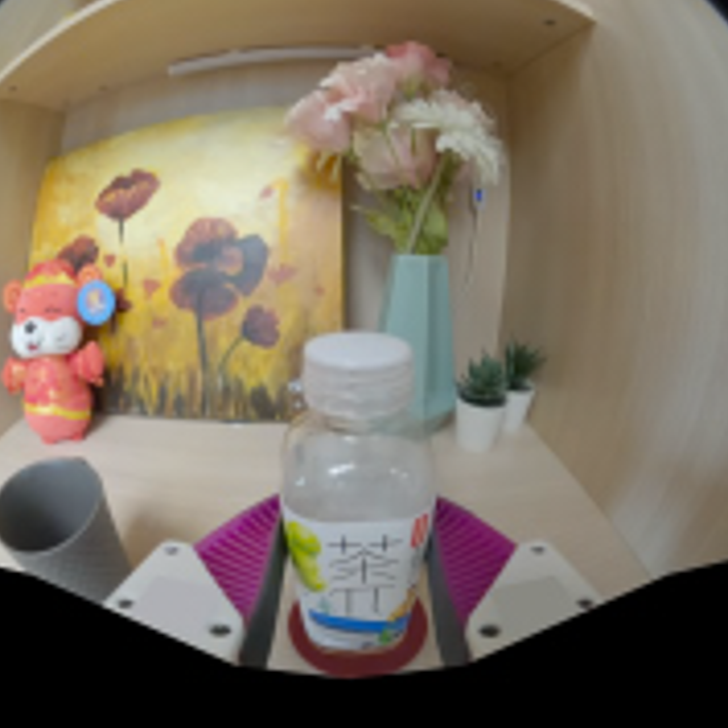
1. Where along the depth axis is the point at x=195, y=479, counting from the camera?
318 mm
2. Where along the depth axis is the point at x=462, y=405, counting from the camera?
375 mm
3. Where along the depth axis is the point at x=392, y=396, counting from the camera?
107 mm
